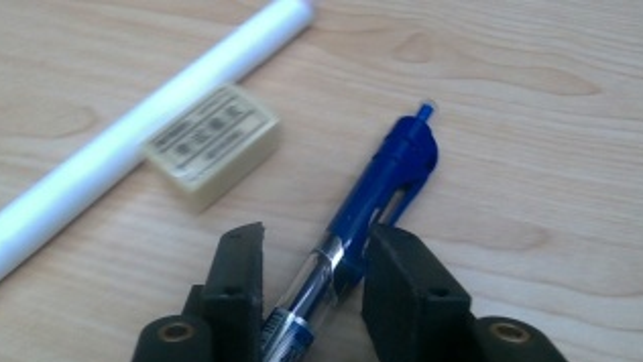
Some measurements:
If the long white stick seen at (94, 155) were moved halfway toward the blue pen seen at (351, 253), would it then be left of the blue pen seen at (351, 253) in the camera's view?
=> Yes.
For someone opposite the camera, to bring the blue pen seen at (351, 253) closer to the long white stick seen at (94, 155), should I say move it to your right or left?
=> Right.
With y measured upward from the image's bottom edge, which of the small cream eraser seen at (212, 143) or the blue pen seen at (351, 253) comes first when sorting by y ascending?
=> The blue pen.
